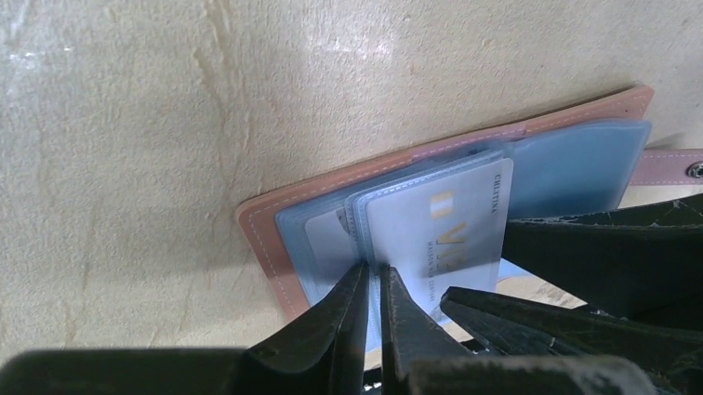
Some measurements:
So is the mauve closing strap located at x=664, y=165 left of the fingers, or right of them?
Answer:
right
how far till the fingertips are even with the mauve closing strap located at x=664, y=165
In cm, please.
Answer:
about 5.8 cm
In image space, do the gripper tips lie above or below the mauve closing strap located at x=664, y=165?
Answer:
below
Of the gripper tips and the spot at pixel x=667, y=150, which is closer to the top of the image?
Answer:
the spot at pixel x=667, y=150
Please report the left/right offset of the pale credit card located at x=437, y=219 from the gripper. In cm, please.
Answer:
right: 2.3 cm
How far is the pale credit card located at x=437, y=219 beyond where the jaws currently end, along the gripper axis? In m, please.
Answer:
about 0.012 m
